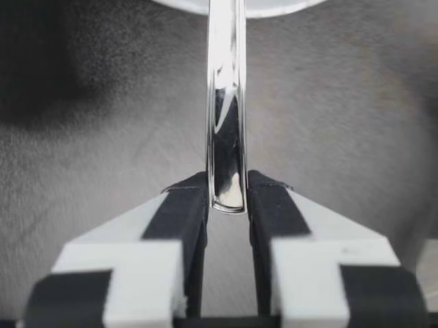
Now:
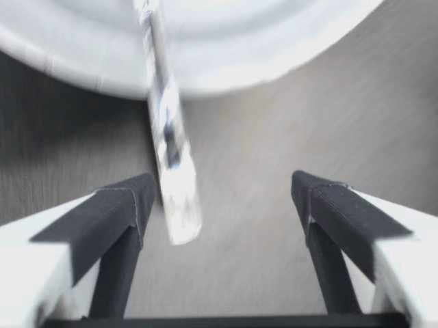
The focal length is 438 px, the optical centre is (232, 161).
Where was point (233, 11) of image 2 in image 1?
out of view
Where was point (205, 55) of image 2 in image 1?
out of view
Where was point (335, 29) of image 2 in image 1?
out of view
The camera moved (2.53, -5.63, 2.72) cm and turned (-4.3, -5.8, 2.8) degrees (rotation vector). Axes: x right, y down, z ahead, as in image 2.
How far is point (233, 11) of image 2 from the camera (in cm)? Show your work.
Same point in image 1: out of view, so can't triangulate
Depth by eye ≈ 19.0 cm
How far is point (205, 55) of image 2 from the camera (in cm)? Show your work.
Same point in image 1: out of view, so can't triangulate
Depth by eye ≈ 18.5 cm
